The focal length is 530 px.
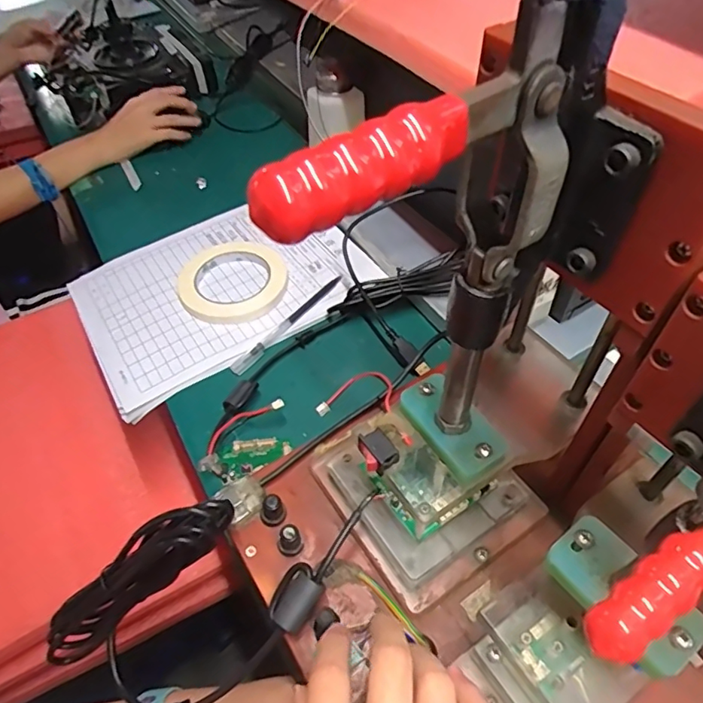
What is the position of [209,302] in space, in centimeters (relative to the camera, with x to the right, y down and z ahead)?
(-14.4, -4.9, 54.1)

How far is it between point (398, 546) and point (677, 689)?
15.7 cm

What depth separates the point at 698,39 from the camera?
386mm

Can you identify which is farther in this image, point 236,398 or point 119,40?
point 119,40

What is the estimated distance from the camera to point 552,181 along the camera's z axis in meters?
0.165

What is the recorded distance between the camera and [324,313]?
0.539m

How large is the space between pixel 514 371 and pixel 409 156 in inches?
9.00

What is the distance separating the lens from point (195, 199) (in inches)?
28.56

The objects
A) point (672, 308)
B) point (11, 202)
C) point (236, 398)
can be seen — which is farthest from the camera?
point (11, 202)

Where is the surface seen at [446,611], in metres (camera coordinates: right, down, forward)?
(0.054, 0.147, 0.301)

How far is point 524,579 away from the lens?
27.5 cm

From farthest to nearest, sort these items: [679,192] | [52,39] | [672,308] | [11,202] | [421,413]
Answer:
[52,39]
[11,202]
[421,413]
[672,308]
[679,192]

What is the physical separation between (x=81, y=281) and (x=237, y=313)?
0.187m

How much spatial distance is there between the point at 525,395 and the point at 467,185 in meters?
0.186

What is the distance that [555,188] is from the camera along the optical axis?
168 millimetres

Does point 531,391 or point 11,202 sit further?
point 11,202

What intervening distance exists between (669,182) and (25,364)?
0.767 meters

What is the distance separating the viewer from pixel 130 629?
22.44 inches

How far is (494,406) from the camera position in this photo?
1.131 feet

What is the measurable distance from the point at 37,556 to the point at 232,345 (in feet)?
1.003

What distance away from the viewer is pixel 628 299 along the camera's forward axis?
0.199 meters

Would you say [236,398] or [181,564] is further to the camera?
[236,398]

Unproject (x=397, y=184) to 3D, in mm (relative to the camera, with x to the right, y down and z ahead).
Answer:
(12, -43, 136)
